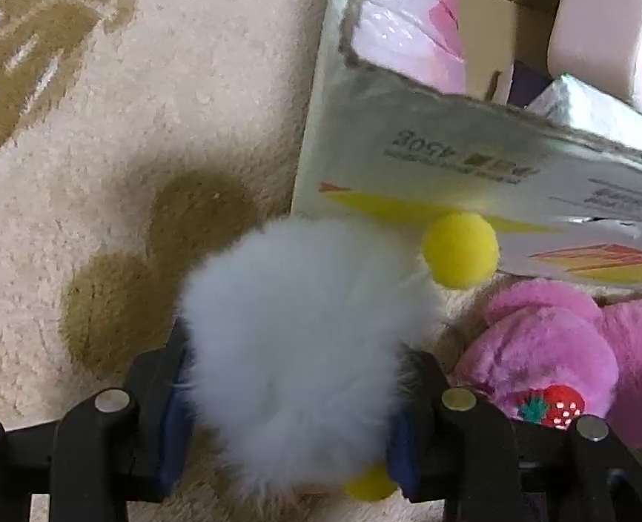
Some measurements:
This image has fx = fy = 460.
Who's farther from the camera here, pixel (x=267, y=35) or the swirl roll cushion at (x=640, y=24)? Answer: Pixel (x=267, y=35) is farther.
